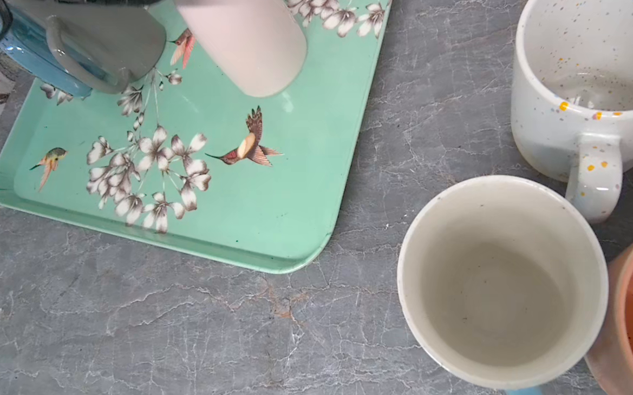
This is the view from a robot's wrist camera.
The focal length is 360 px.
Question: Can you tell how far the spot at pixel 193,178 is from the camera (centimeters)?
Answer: Close to 37 cm.

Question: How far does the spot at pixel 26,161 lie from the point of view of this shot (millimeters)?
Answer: 501 mm from the camera.

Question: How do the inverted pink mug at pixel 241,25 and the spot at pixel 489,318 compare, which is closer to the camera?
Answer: The spot at pixel 489,318 is closer.

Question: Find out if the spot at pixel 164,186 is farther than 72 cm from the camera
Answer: no

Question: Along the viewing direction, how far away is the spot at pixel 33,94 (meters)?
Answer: The depth is 0.52 m.

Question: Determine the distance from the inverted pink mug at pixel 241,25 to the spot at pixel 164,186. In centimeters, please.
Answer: Roughly 17 cm.

